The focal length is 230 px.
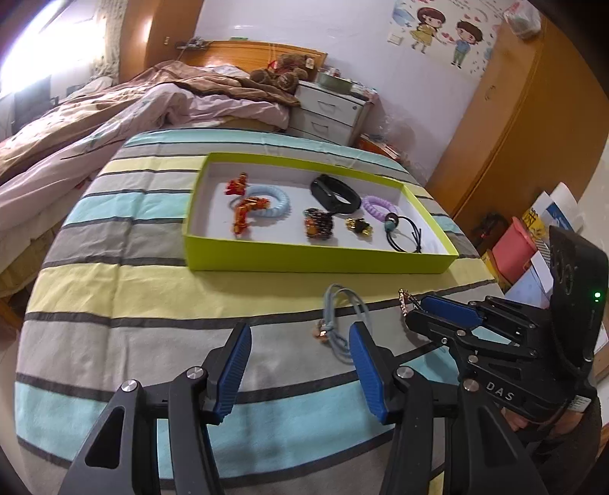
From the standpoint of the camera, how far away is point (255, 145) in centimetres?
34.1

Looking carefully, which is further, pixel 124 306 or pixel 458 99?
pixel 458 99

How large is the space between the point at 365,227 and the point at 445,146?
1652 millimetres

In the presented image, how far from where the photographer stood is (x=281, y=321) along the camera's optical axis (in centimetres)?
15.9

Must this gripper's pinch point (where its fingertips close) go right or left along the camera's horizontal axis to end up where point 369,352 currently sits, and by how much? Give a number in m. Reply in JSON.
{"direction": "right", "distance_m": 0.028}

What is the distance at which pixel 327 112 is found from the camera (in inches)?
42.83

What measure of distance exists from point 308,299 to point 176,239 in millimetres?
121

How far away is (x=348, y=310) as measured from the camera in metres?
0.18

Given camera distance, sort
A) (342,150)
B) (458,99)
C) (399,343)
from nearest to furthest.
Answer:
(399,343), (342,150), (458,99)

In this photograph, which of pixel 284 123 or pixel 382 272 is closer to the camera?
pixel 382 272

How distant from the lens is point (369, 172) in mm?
393

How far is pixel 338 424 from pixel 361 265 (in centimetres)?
12.9

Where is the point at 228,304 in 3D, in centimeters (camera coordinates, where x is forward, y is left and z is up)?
(15.5, 5.1, -2.6)

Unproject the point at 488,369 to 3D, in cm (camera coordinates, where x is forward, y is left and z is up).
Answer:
(9.1, -10.5, -5.9)

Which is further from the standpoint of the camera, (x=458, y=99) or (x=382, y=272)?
(x=458, y=99)

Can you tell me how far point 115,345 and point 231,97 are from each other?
1118 millimetres

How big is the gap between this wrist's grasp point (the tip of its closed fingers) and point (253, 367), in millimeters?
40

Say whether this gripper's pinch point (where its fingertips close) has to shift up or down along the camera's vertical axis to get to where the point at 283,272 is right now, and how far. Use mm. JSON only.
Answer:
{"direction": "up", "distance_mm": 30}

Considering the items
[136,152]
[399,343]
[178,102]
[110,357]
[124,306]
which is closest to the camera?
[110,357]

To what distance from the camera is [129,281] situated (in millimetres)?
137

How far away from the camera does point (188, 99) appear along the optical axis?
2.011ft

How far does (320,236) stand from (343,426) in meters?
0.16

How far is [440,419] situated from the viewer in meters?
0.13

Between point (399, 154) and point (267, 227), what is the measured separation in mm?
1591

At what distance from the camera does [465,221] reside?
0.86 m

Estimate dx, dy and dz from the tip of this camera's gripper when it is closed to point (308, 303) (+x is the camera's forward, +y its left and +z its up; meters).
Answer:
(0.044, -0.005, 0.007)

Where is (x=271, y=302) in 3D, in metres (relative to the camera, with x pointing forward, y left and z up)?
(0.166, 0.022, -0.026)
